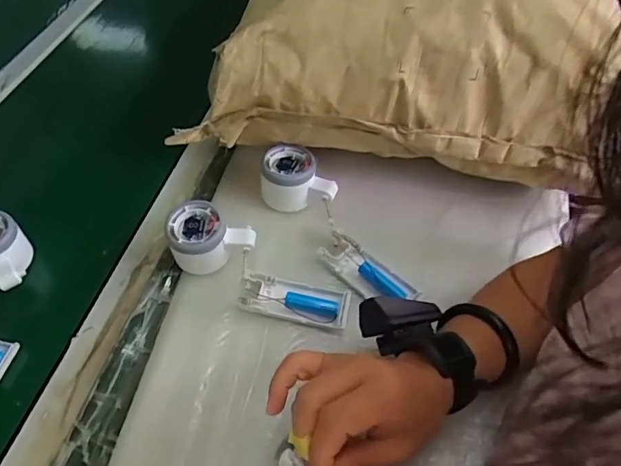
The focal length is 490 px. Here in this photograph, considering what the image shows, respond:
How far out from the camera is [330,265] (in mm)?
499

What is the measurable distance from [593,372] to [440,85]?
10.73 inches

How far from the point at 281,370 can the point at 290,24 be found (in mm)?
312

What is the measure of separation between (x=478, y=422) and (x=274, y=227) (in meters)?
0.268

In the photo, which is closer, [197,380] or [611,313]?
[611,313]

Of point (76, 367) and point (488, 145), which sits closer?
point (76, 367)

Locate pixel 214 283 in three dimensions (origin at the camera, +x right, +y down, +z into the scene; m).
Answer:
(-0.097, 0.050, 0.490)

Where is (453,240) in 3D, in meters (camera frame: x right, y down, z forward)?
(0.151, 0.008, 0.542)

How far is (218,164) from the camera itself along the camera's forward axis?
22.37 inches

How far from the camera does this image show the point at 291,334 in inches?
18.22

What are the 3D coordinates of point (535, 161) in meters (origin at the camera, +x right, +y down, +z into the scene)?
(0.214, -0.068, 0.492)

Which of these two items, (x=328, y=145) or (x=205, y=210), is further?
(x=328, y=145)

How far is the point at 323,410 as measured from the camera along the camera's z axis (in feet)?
0.989

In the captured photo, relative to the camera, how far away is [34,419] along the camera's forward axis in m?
0.404

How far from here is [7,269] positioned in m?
0.463

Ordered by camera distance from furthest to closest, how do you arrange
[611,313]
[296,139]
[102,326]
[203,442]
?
[296,139], [102,326], [203,442], [611,313]

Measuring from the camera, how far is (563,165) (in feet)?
1.615

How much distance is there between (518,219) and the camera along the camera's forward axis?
532mm

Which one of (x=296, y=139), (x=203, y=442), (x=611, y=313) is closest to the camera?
(x=611, y=313)

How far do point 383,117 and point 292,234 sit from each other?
0.152m

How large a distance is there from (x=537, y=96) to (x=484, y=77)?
0.167 ft

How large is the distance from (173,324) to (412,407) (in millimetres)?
241

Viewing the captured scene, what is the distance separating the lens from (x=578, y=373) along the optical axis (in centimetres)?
32.4
